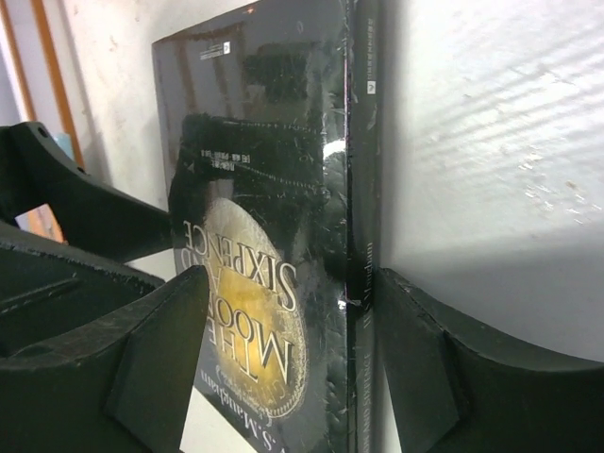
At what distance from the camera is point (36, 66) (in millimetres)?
452

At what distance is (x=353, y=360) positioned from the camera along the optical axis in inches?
5.74

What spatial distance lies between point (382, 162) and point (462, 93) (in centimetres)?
3.4

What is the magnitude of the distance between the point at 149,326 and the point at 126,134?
275 millimetres

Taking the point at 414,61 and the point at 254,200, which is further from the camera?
the point at 254,200

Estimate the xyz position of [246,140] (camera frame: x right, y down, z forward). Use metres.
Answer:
(-0.022, -0.035, 0.164)

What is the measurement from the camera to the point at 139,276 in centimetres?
17.1

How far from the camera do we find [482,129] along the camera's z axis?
0.111 metres

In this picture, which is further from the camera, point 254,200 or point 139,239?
point 139,239

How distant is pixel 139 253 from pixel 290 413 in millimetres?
146

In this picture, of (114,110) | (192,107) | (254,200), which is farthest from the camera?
(114,110)

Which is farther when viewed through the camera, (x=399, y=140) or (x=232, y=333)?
(x=232, y=333)

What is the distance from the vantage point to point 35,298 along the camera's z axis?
0.162 metres

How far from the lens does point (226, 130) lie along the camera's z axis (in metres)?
0.174

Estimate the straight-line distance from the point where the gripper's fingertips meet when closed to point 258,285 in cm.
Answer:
3.1

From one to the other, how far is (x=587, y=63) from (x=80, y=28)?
0.405 m

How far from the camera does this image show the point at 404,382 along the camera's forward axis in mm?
112

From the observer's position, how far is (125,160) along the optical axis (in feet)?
1.121

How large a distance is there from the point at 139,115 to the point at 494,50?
25.9 cm

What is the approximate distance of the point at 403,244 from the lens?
0.459 ft

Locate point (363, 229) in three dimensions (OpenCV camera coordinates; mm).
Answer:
(21, 1, 138)

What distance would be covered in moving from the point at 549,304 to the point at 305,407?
0.103 meters

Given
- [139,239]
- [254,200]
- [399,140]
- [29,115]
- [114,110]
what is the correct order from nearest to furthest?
[399,140], [254,200], [139,239], [114,110], [29,115]

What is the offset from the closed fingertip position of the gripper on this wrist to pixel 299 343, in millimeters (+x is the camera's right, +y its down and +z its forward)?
(3, 28, 13)

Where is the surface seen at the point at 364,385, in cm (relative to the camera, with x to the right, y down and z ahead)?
(2.3, 5.9, 15.2)

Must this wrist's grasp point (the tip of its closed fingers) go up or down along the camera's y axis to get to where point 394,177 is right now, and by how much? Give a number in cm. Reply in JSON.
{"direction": "up", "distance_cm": 3.4}

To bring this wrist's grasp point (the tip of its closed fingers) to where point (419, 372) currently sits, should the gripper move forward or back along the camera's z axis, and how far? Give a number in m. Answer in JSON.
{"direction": "back", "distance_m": 0.052}
